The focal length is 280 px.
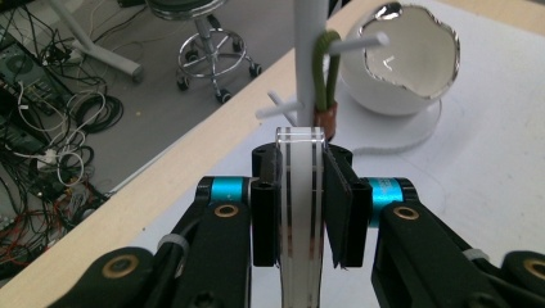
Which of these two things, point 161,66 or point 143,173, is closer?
point 143,173

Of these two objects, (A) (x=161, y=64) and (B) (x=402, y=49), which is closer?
(B) (x=402, y=49)

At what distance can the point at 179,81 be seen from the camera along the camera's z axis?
1.29 m

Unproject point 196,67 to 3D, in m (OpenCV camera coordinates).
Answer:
(-0.372, -0.421, 1.352)

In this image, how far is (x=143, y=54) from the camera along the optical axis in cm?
149.8

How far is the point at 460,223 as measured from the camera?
0.30 meters

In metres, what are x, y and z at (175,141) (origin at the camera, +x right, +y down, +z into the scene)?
(-0.412, -0.052, 1.182)

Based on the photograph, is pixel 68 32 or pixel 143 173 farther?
pixel 68 32

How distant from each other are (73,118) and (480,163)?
59.73 inches

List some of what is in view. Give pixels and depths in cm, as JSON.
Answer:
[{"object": "brown collar", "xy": [328, 118], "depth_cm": 22.4}, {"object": "white bowl", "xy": [413, 60], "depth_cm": 35.5}, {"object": "white post", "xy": [311, 58], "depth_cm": 18.0}]

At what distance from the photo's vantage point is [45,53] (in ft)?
4.88

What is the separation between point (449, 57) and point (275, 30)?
4.333 feet

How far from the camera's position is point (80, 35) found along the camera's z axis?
4.514ft

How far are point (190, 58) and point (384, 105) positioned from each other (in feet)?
3.92

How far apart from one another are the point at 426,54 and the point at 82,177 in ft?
4.12

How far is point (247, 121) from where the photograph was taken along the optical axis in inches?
16.55

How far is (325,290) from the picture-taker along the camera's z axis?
0.914 ft

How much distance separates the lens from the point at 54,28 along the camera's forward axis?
5.446 feet
